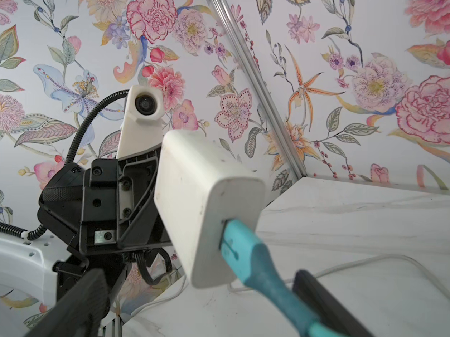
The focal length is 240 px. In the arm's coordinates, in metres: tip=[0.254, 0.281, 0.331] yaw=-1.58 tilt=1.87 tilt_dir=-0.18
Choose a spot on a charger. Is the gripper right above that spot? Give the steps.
Charger: at (209, 205)
Where the gripper would land: (200, 287)
Offset right in the image ~ 0.019 m
Offset up in the image ~ -0.008 m (as if seen from straight overhead; perspective puts the point's pixel above the landing spot)
Image right, in the arm's axes = (cos(yaw), sin(yaw)) = (cos(-1.58), sin(-1.58)) = (-0.009, -1.000)
Image up, in the arm's axes = (-sin(yaw), cos(yaw)) = (1.000, -0.009)
Move = offset right * image right + offset up * image up = 0.019 * (-0.009, -1.000) + (-0.008) * (1.000, -0.009) = (-0.008, -0.019) m
Goal = tip + move = (0.254, 0.281) + (-0.008, -0.019) = (0.246, 0.262) m
Length of the move = sqrt((-0.008)**2 + (-0.019)**2) = 0.021 m
Lined up (within 0.02 m)? 0.021 >= 0.02, so no
